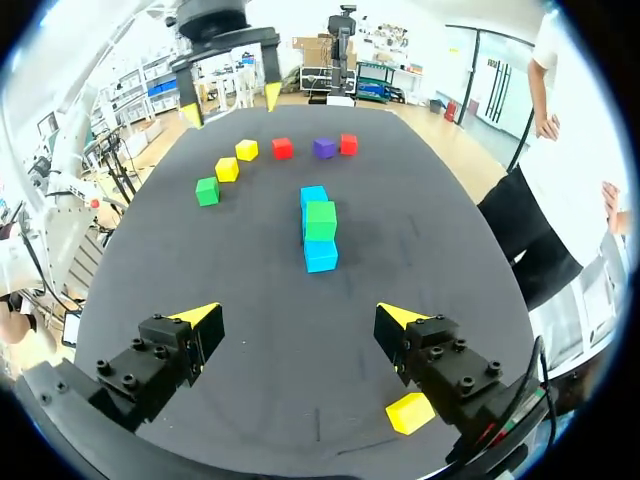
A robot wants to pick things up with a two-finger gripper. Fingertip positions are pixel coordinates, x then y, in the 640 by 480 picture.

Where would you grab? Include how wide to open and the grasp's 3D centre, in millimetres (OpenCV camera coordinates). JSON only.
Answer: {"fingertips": [[295, 239], [343, 237]], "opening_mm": 51, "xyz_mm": [13, 6, 224]}

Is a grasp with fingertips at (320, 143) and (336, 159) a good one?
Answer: Yes

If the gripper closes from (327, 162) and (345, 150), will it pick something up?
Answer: No

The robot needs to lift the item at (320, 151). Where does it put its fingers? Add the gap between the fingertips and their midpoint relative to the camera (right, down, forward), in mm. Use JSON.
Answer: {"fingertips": [[309, 148], [335, 156]], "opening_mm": 56, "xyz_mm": [28, -153, 379]}

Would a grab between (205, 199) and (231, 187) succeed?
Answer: No

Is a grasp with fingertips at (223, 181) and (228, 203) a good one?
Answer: No

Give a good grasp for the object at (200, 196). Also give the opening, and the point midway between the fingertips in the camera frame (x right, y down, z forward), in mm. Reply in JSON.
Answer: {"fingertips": [[195, 198], [226, 192]], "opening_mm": 53, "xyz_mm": [-150, -60, 301]}

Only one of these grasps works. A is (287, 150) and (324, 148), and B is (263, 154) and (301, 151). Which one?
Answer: B

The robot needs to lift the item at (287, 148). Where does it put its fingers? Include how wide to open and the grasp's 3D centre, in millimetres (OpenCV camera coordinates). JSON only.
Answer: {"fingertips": [[268, 154], [295, 149]], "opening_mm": 53, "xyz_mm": [-48, -156, 380]}

